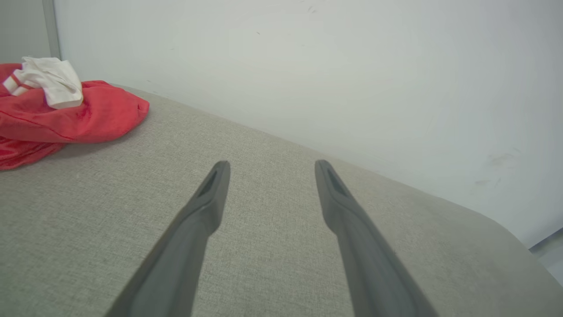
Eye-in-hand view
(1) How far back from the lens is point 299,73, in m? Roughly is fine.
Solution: approx. 0.59 m
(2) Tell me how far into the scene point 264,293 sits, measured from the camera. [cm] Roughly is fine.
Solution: approx. 20 cm
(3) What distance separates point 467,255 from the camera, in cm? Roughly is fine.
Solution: approx. 36 cm
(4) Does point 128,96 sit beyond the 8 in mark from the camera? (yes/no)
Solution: yes
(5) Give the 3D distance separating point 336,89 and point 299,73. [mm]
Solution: approx. 113 mm
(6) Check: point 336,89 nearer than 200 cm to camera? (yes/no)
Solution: yes
